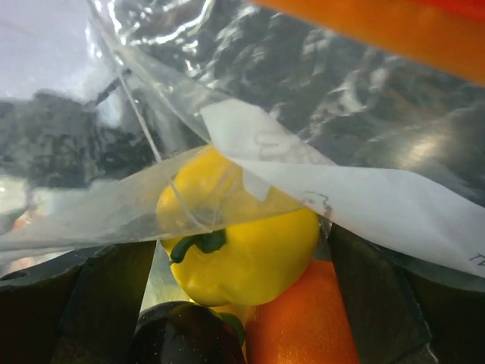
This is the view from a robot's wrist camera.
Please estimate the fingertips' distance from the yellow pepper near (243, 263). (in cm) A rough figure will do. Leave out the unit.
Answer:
4
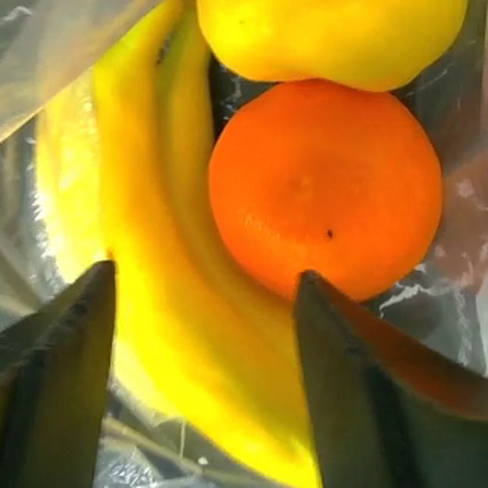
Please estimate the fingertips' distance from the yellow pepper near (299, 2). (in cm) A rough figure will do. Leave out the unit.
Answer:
7
